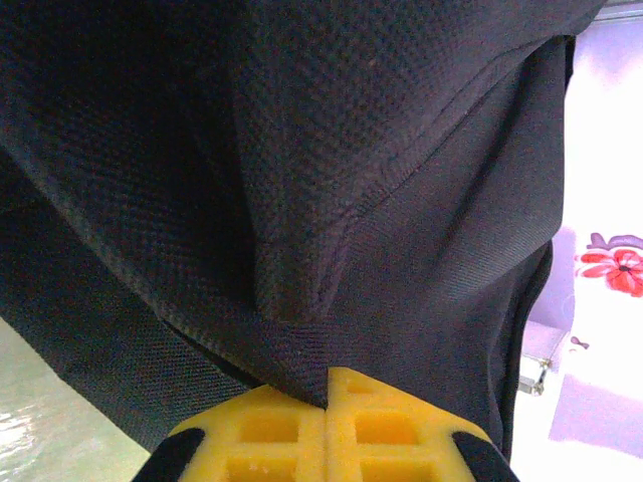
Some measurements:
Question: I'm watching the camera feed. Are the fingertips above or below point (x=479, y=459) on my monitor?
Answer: above

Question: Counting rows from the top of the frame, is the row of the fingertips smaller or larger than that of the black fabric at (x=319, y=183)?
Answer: larger

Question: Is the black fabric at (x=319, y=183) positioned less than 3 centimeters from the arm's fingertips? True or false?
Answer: false

